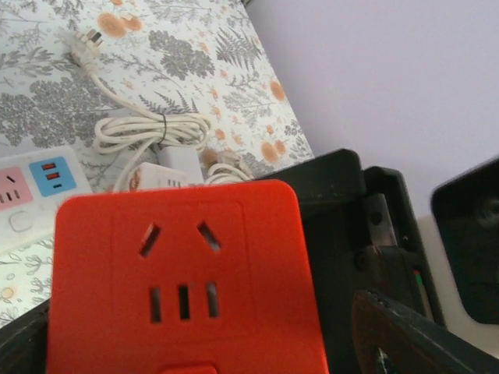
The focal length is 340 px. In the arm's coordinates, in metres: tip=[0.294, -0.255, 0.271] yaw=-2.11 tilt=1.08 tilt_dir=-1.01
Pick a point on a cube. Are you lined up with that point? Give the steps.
Cube: pixel (185, 288)
Where the gripper would land if lowered straight down: (216, 307)
Error right in the image ~ -0.019 m
Error up in the image ~ 0.001 m
Image right, in the arm's axes = (cos(yaw), sin(yaw)) = (cos(-2.11), sin(-2.11)) = (-0.513, -0.858)
Image up, in the arm's axes = (-sin(yaw), cos(yaw)) = (0.858, -0.513)
Move = error right * image right + error up * image up = -0.019 * (-0.513, -0.858) + 0.001 * (0.858, -0.513) = (0.011, 0.016) m
New position = tip + move = (0.294, -0.255) + (0.011, 0.016) = (0.305, -0.239) m
Length of the move = sqrt(0.011**2 + 0.016**2) = 0.019 m
Lined up (within 0.02 m)? 0.019 < 0.02, so yes
